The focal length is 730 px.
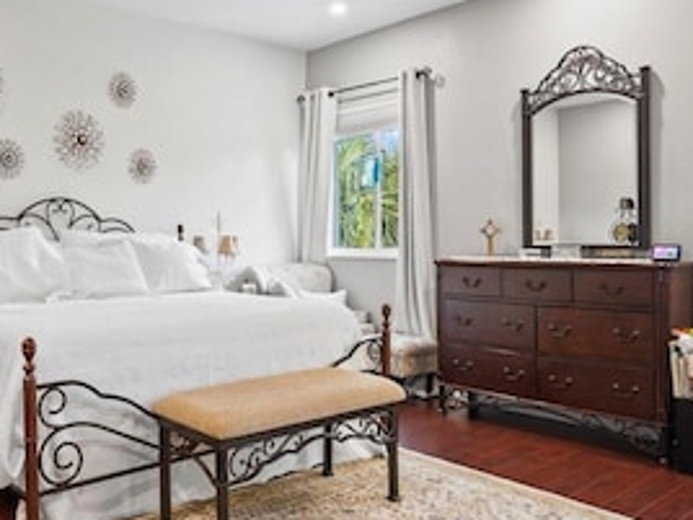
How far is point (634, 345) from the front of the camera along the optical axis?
4.04m

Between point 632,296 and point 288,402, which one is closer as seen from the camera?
point 288,402

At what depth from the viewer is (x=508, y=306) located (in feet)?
14.8

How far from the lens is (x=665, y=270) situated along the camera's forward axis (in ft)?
13.0

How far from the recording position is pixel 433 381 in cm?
531

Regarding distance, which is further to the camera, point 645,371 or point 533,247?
point 533,247

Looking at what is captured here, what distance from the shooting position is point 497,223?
5.12 meters

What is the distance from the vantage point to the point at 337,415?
2963mm

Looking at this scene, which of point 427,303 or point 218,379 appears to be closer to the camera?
point 218,379

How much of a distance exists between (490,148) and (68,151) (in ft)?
9.42

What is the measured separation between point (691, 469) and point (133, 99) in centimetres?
406

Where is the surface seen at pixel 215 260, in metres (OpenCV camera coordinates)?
(-1.05, 0.00, 5.62)

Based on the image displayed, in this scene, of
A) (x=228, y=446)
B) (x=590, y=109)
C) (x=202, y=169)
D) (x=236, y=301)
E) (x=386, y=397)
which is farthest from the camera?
(x=202, y=169)

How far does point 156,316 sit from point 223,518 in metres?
1.08

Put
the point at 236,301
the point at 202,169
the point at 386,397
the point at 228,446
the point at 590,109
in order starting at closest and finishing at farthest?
the point at 228,446, the point at 386,397, the point at 236,301, the point at 590,109, the point at 202,169

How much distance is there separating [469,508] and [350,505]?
499mm

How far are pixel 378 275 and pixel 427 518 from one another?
118 inches

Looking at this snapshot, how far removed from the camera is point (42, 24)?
179 inches

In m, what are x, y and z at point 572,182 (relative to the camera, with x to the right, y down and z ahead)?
(1.36, -0.49, 4.75)

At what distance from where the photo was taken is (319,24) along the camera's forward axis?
18.6 feet

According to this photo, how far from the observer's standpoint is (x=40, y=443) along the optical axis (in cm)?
262

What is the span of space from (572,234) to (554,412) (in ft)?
3.63

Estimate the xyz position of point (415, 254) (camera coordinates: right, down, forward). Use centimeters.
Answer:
(46, -4, 549)
